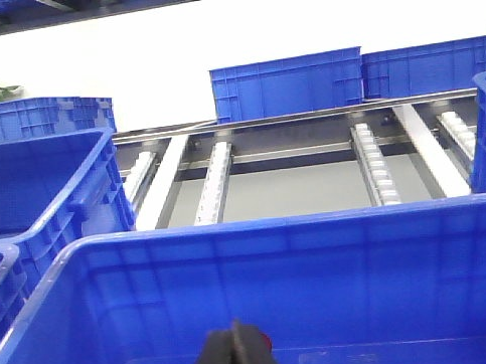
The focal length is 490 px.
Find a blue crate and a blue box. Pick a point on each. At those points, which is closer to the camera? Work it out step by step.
Blue crate: pixel (319, 80), depth ≈ 135.6 cm
Blue box: pixel (39, 193), depth ≈ 81.2 cm
Comparison: 81.2 < 135.6
Closer: blue box
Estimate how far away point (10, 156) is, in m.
0.780
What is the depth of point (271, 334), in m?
0.508
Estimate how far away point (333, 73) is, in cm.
134.7
